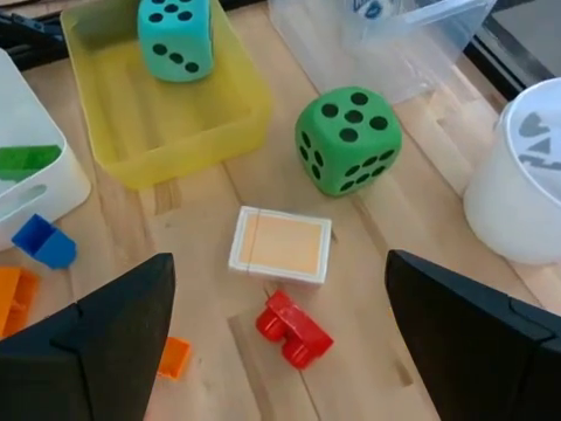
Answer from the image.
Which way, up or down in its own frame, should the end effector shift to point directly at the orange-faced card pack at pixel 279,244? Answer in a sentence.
For pointing at the orange-faced card pack at pixel 279,244, the required vertical shift in gripper coordinates is down.

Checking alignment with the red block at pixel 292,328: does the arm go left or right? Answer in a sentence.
In this image, the red block at pixel 292,328 sits on the gripper's right.

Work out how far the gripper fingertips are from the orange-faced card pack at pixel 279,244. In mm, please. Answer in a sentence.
The gap between the jaw tips and the orange-faced card pack at pixel 279,244 is about 257 millimeters.

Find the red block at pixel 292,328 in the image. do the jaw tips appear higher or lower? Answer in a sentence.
The jaw tips are higher in the image.

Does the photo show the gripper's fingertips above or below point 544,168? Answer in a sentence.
In the photo, the gripper's fingertips are below point 544,168.

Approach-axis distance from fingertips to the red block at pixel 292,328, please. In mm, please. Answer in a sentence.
The forward offset of the red block at pixel 292,328 from the gripper's fingertips along the tool axis is 167 millimeters.

